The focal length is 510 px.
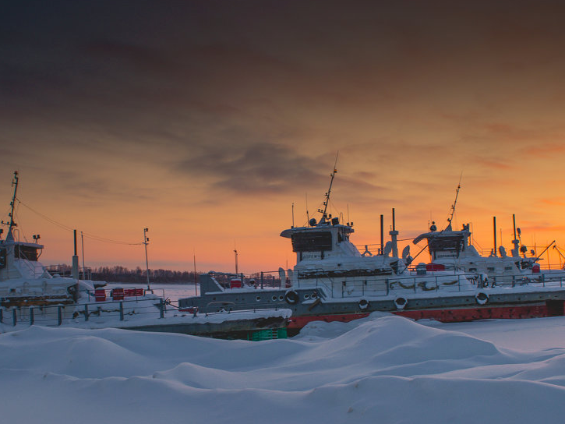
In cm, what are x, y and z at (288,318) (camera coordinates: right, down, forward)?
(24, 412, 1950)

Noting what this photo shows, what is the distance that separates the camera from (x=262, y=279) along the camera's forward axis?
2905cm

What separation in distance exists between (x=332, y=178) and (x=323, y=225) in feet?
12.8

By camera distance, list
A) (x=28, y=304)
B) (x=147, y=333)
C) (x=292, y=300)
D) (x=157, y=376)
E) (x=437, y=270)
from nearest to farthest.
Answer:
(x=157, y=376) → (x=147, y=333) → (x=28, y=304) → (x=292, y=300) → (x=437, y=270)

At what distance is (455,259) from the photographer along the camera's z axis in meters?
36.6

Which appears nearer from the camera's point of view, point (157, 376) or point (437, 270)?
point (157, 376)

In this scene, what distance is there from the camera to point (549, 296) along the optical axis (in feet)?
87.7

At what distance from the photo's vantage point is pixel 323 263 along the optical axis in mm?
26099

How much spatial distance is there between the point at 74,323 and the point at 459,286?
1870cm

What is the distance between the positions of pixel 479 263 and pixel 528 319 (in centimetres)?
1121

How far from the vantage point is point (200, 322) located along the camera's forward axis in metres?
18.0

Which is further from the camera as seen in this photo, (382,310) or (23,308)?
(382,310)

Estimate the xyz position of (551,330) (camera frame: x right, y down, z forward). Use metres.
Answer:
(9.64, 4.24, 18.24)

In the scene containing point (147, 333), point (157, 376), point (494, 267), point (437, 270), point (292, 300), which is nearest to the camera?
point (157, 376)

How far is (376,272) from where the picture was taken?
26.4 metres

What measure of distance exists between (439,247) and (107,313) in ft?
84.4

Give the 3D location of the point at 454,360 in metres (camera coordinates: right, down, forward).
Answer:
(2.71, 2.34, 7.97)

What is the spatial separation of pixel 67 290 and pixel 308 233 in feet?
41.1

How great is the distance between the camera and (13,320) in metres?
17.2

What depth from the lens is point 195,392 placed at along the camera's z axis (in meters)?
6.63

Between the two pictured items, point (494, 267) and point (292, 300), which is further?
point (494, 267)

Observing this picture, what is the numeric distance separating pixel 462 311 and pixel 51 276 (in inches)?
759

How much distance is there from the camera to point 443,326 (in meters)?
23.9
